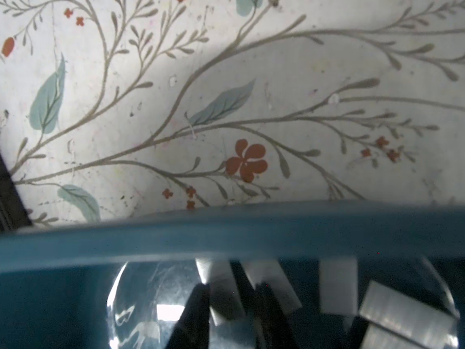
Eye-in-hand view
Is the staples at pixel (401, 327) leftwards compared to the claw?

nope

